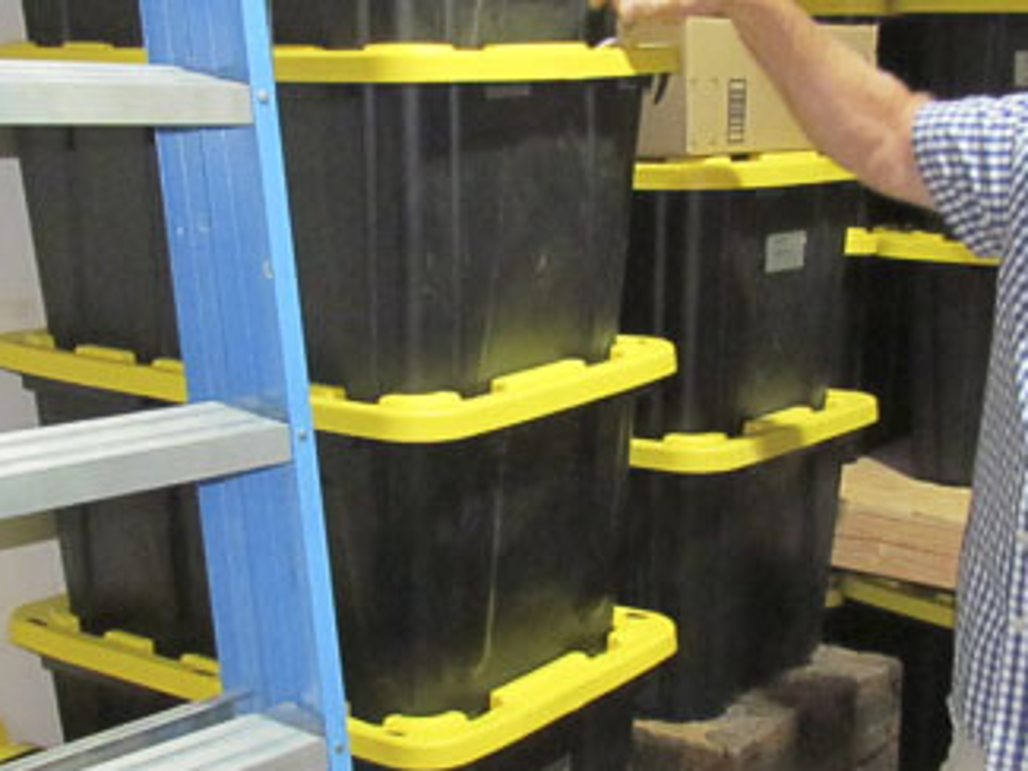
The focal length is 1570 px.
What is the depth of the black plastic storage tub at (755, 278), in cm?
191.5
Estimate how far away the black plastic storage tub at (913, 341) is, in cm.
229.9
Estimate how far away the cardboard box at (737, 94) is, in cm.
182.0
